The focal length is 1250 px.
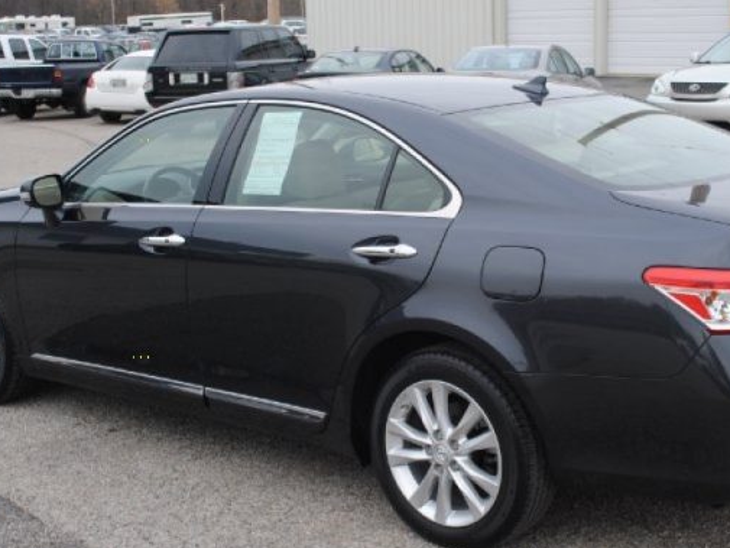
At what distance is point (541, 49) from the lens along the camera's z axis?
1969 centimetres

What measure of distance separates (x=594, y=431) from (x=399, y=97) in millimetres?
1569

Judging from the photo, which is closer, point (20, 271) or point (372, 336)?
point (372, 336)

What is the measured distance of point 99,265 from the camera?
17.6 ft

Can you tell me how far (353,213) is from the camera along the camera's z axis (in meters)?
4.51

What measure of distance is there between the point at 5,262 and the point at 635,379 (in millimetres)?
3285

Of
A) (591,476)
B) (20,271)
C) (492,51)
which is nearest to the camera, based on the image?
(591,476)

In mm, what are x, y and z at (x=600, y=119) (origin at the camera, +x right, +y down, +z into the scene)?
(911, -598, 4816)

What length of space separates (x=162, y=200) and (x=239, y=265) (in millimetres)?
648

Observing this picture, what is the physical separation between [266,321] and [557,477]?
1.31 m

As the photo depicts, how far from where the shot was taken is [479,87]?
16.4ft

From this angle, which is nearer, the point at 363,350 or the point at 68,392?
the point at 363,350

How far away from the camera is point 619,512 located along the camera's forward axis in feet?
14.7

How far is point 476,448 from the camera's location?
4.11 metres

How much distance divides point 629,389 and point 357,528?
1.24m

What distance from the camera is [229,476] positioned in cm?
506

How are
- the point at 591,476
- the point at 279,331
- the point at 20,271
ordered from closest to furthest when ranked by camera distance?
the point at 591,476
the point at 279,331
the point at 20,271

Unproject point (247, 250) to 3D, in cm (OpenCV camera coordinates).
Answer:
(-44, -9, 473)

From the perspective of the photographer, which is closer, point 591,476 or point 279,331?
point 591,476

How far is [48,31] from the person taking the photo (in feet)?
263

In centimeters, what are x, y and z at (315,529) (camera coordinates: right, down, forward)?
(-18, 91, 448)

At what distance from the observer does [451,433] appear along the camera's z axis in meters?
4.17

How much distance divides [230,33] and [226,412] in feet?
53.4
